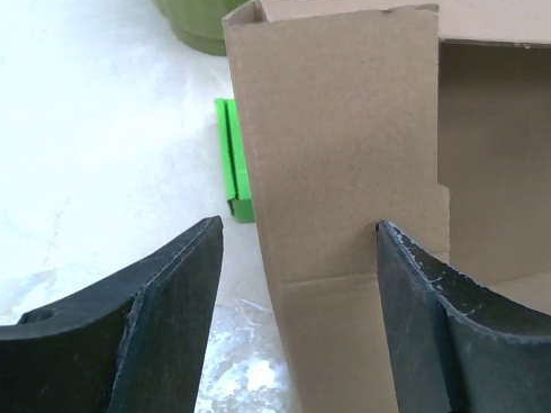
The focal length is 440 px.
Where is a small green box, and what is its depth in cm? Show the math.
Pixel: (229, 129)
Endpoints: (223, 99), (243, 221)
Size in pixels = √((243 - 223)² + (221 - 99)²) = 124 px
Real size ≈ 8.6 cm
Distance from the camera = focal length × real size / size in pixels = 440 × 8.6 / 124 = 30.5 cm
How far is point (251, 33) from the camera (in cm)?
12.2
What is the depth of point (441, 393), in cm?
7.4
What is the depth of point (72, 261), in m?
0.258
